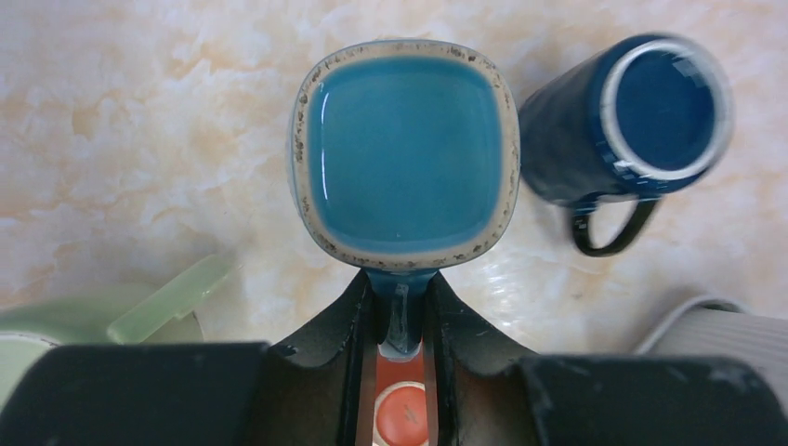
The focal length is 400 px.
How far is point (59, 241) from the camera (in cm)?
23.4
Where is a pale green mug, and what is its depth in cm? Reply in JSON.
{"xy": [129, 313], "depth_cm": 17.5}
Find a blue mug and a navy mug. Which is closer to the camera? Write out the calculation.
Blue mug: at (403, 144), depth ≈ 9.5 cm
Navy mug: at (627, 123), depth ≈ 19.7 cm
Depths: 9.5 < 19.7
Closer to the camera: blue mug
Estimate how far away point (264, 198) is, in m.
0.251
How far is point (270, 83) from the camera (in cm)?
25.3
